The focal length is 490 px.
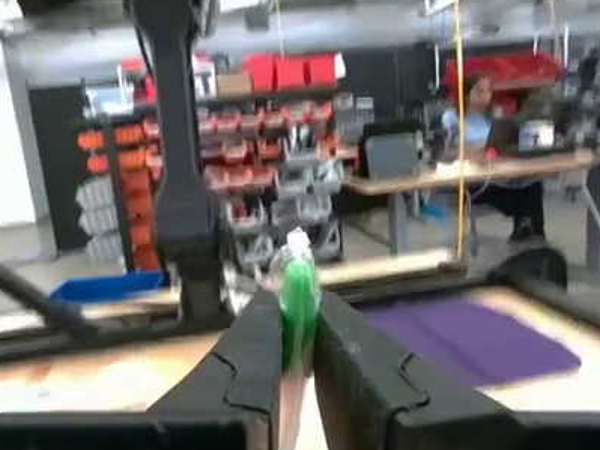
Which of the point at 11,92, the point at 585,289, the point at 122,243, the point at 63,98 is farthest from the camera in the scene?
the point at 11,92

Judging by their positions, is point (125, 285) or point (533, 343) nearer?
point (533, 343)

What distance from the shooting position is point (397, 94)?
4.50 meters

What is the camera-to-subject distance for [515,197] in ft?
9.35

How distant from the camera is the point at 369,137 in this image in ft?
7.02

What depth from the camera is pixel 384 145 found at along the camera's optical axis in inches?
84.85

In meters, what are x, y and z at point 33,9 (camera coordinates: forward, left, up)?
(0.193, 0.113, 0.091)

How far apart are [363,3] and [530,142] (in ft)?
8.98

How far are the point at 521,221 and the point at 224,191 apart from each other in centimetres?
175.4

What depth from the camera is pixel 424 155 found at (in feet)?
8.06

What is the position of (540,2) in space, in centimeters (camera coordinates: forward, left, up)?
(487.8, -226.9, 211.9)

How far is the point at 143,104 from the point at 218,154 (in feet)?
1.82

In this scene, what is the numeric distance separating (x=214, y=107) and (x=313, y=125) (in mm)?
439

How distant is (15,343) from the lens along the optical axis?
1.704ft

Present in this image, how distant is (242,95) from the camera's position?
80.21 inches

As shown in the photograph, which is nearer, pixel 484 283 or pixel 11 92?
pixel 484 283

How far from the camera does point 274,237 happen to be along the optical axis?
2193 mm

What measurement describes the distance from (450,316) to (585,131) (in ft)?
8.48

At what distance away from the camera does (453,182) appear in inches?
85.25

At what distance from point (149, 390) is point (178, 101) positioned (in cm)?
30.3

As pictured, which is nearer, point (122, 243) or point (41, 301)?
point (41, 301)

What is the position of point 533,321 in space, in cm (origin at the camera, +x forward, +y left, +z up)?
(52.0, -23.5, -9.8)

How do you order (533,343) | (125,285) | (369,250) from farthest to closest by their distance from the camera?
(369,250)
(125,285)
(533,343)
